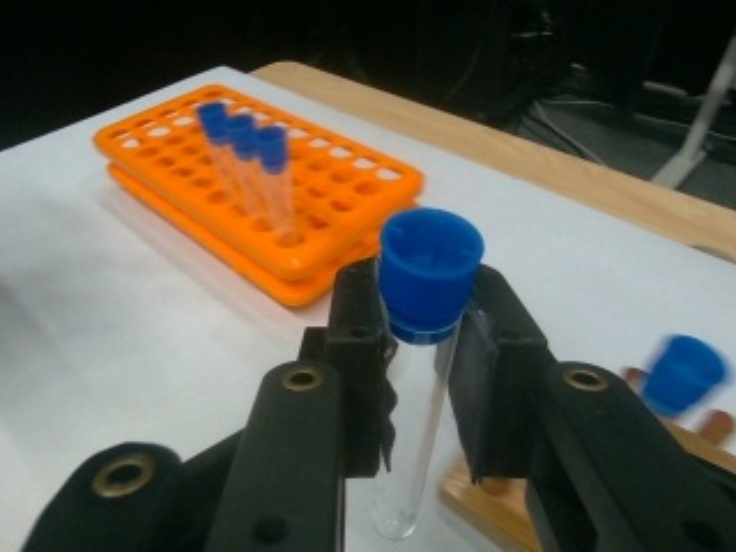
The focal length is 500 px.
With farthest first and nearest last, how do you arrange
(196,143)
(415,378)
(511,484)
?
(196,143), (511,484), (415,378)

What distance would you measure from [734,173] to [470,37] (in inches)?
35.47

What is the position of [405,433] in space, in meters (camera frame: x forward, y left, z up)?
(0.094, -0.007, -0.030)

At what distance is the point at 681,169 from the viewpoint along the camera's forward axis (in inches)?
58.19

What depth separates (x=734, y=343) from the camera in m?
0.283

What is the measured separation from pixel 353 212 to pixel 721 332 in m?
0.225

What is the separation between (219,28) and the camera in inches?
51.13

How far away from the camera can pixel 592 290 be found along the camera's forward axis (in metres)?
0.316

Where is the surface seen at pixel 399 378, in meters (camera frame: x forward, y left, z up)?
(0.085, -0.005, -0.017)

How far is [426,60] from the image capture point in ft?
4.994

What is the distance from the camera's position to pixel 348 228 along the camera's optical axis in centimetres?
29.4

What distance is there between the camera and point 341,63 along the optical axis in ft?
5.189

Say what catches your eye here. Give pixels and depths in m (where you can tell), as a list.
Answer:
- orange tube rack [258,182]: 0.270 m
- clear blue-capped tube [426,346]

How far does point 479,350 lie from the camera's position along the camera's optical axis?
7.8cm

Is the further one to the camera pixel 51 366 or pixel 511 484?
pixel 51 366

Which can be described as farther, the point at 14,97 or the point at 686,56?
the point at 686,56

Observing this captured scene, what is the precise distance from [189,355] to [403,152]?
0.843 feet

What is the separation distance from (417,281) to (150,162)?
341mm
